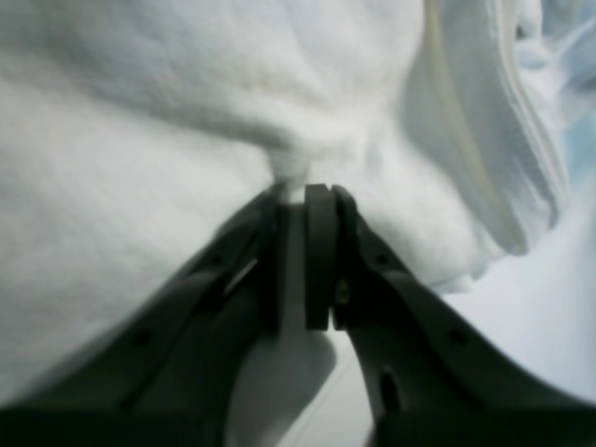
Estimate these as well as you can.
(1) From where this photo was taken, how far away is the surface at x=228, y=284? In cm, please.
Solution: That's 7.5 centimeters.
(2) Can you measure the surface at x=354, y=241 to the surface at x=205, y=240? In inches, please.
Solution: roughly 1.7 inches
